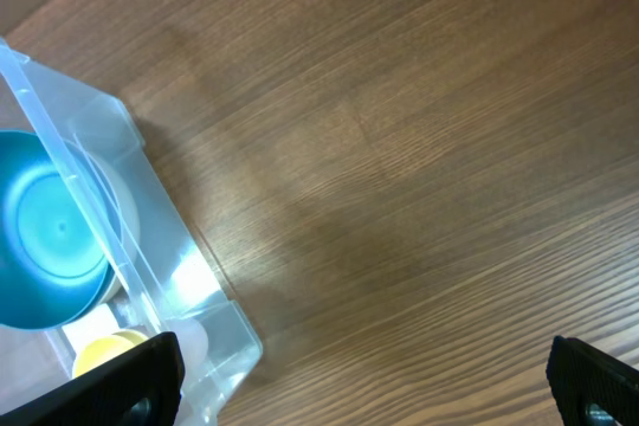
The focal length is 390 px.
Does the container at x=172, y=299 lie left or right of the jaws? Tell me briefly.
Left for the container at x=172, y=299.
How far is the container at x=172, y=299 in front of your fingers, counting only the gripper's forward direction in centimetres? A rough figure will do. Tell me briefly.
20 centimeters along the approach axis.
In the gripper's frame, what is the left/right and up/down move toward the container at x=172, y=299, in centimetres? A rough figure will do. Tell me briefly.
The gripper should go 18 centimeters left and 14 centimeters down.
